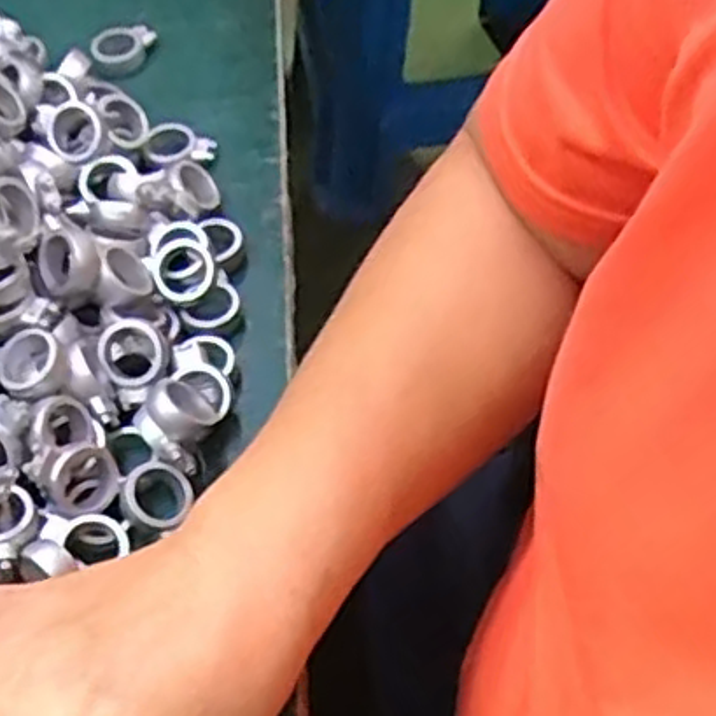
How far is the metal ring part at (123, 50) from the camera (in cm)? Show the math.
Endpoints: (89, 45), (156, 44)
Actual size ≈ 3.3 cm
Size in pixels = √((156 − 89)² + (45 − 44)²) = 67 px
Focal length ≈ 990 px
Depth = focal length × actual size / size in pixels = 990 × 3.3 / 67 = 48.8 cm
